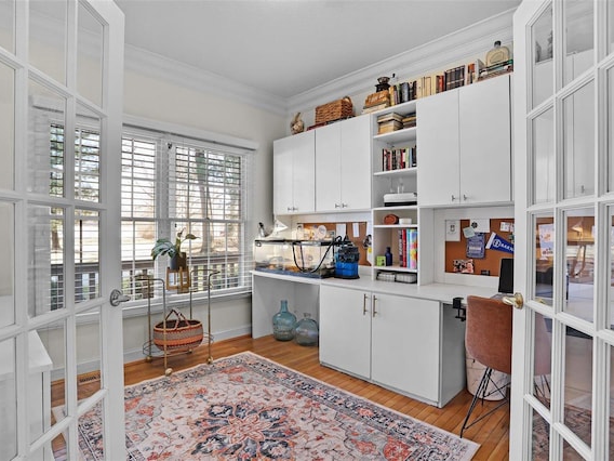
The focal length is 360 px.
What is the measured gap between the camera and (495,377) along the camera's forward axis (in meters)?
2.48

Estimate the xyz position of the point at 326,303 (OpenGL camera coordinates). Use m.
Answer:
(0.17, -0.61, -2.99)

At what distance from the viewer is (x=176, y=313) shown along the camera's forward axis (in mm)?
3115

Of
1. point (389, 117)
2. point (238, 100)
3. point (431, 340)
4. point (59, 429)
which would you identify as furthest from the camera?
point (238, 100)

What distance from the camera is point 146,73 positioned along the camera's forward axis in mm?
3108

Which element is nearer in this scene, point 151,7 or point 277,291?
point 151,7

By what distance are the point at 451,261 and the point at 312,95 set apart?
7.36 ft

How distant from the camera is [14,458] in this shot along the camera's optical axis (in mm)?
832

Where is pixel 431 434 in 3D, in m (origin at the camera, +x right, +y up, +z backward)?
(0.70, -1.15, -2.02)

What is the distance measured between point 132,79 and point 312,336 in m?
2.89

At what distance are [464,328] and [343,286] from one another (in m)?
0.93

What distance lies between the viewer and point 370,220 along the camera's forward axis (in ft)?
11.1

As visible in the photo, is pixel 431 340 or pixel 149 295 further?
pixel 149 295

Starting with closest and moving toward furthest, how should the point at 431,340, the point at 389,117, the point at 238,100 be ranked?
the point at 431,340, the point at 389,117, the point at 238,100

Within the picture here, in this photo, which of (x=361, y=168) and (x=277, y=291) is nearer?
(x=361, y=168)

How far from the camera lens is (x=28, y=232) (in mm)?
870

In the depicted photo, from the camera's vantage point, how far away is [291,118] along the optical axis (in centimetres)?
418

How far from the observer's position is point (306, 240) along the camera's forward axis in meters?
3.24

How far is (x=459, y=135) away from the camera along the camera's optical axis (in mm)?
2551

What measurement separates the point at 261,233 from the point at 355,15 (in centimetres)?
215

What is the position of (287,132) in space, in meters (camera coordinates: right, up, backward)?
(-0.24, 1.16, -4.23)

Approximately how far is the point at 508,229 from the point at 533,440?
67.7 inches

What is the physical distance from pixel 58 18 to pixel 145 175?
7.57 ft
